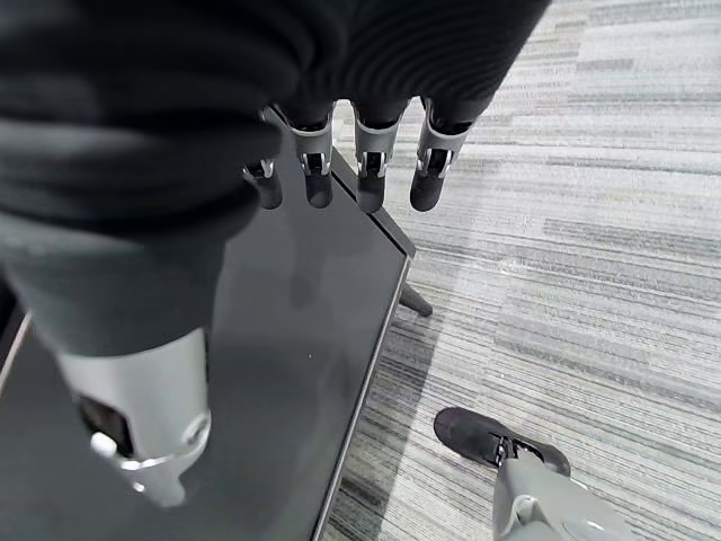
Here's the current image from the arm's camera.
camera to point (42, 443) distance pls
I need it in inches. 6
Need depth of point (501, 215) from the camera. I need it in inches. 25
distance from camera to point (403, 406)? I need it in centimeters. 62
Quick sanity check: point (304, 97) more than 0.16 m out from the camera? No
